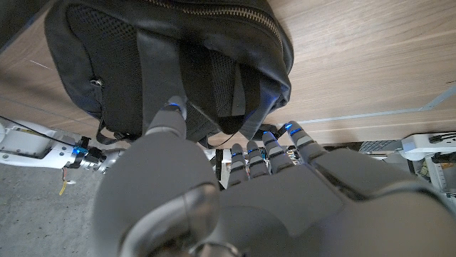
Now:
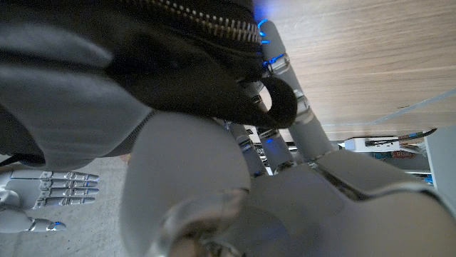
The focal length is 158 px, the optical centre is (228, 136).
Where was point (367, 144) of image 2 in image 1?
[432, 140]
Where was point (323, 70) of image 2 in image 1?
[341, 48]
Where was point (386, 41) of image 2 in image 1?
[388, 14]
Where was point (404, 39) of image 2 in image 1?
[404, 9]
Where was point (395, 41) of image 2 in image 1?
[396, 11]
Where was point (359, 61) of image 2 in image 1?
[371, 35]
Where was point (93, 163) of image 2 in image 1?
hidden
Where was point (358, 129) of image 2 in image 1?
[414, 119]
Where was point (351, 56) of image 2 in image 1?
[362, 31]
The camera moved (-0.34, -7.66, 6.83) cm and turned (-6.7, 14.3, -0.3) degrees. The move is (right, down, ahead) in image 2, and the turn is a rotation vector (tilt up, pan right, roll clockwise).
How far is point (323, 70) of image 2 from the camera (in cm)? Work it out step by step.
Same point in image 1: (341, 48)
Lens distortion: small, but non-square pixels can throw off triangulation
Depth ~ 18.4 cm
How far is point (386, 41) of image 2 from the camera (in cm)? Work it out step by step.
Same point in image 1: (388, 14)
Lens distortion: small, but non-square pixels can throw off triangulation
Depth ~ 14.3 cm
